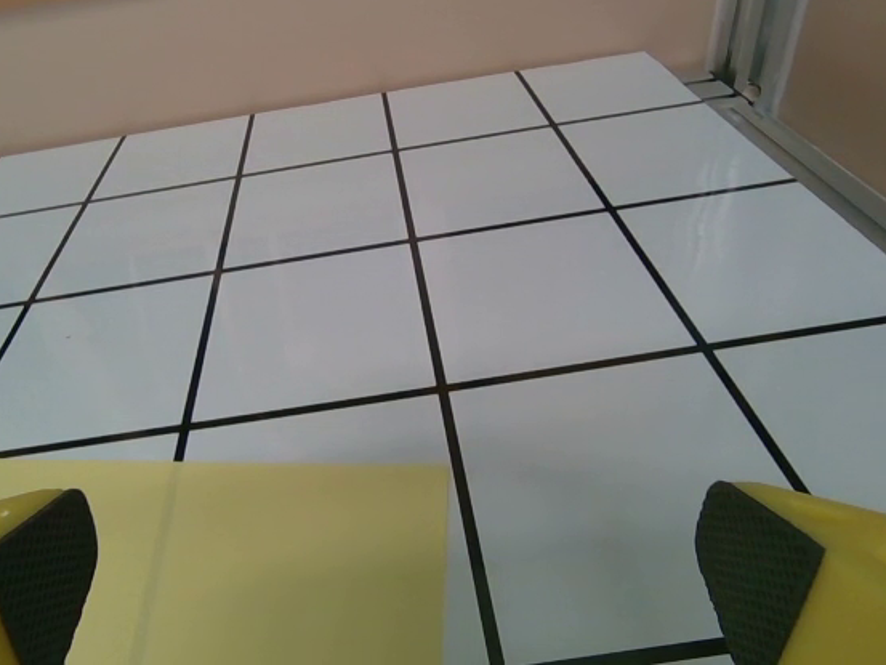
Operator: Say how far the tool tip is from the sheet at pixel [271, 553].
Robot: 12.1 centimetres
